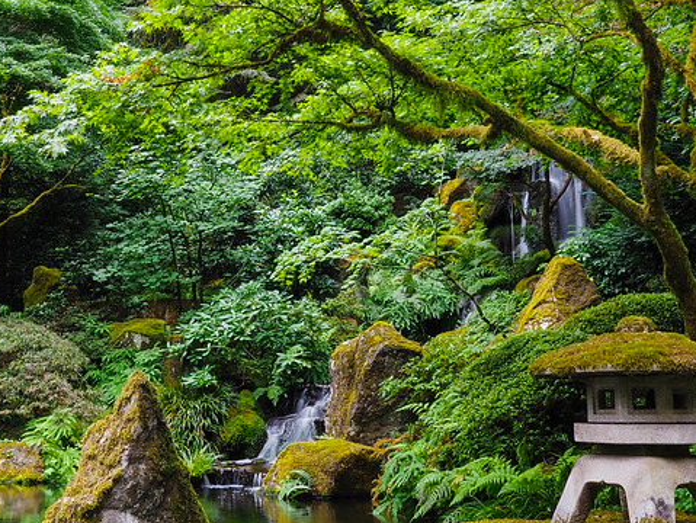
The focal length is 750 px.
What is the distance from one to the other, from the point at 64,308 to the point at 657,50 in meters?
12.8

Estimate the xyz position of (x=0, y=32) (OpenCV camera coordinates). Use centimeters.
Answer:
(-627, -415, 1288)

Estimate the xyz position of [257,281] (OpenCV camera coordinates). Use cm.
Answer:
(-176, 38, 1442)

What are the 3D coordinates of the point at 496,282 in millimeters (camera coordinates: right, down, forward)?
(2621, 380, 13829)

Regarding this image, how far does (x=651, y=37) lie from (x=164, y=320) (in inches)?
470

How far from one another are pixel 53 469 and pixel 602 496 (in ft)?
26.0

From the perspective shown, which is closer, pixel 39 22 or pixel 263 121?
pixel 263 121

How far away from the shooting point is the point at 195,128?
251 inches

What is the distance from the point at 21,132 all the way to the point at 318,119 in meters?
2.48

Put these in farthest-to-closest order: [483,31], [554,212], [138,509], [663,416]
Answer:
[554,212], [483,31], [138,509], [663,416]

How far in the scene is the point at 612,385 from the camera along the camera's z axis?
193 inches

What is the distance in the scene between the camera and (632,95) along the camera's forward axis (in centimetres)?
761

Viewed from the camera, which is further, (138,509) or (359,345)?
(359,345)

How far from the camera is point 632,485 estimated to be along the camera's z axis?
4711mm

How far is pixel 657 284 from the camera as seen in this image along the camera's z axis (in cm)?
1040

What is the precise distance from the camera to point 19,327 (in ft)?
40.7

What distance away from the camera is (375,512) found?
8.06 metres

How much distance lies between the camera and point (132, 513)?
5620mm

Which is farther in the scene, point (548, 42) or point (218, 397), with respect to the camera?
point (218, 397)

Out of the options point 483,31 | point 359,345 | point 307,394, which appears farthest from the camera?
point 307,394

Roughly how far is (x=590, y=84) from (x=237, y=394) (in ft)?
25.7

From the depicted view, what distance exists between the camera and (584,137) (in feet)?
21.6

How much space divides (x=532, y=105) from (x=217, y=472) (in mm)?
6696
